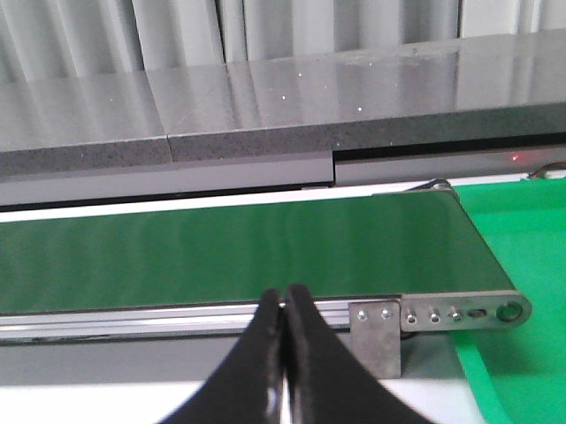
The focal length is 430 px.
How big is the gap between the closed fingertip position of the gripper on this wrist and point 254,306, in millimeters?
191

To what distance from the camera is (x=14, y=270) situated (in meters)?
0.37

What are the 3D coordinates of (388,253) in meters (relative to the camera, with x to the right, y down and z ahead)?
(0.083, 0.040, 0.334)

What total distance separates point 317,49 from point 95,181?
72.7 centimetres

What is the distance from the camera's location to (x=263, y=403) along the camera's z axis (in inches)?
2.57

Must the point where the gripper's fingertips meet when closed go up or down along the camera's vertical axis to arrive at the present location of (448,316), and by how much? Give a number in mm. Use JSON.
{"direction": "down", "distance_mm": 43}

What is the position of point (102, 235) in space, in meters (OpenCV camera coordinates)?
(-0.167, 0.032, 0.410)

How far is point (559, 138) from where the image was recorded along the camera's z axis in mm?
578

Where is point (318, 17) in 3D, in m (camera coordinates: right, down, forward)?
(0.098, -0.466, 1.106)

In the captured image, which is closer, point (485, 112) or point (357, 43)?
point (485, 112)

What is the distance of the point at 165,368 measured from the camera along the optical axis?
351 millimetres

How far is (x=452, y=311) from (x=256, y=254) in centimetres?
15.1

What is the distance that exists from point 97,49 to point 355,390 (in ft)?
4.31

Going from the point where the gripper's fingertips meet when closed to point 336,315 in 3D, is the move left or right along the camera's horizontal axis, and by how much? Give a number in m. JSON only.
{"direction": "right", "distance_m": 0.036}

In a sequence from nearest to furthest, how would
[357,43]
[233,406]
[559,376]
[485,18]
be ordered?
[233,406]
[559,376]
[485,18]
[357,43]

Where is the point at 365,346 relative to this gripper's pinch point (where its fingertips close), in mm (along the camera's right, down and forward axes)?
(57, 70, 190)

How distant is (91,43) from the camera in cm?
118.3

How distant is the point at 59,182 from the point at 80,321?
391 millimetres

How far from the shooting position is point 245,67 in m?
1.02

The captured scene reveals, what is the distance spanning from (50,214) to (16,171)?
7.5 cm

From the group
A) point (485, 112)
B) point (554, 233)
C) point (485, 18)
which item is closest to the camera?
point (554, 233)

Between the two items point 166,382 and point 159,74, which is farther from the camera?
point 159,74

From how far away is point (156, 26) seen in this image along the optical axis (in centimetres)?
114.5

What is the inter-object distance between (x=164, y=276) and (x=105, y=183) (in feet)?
1.16

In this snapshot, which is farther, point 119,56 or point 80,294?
point 119,56

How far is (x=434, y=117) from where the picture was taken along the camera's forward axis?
0.55 meters

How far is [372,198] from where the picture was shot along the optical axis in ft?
1.38
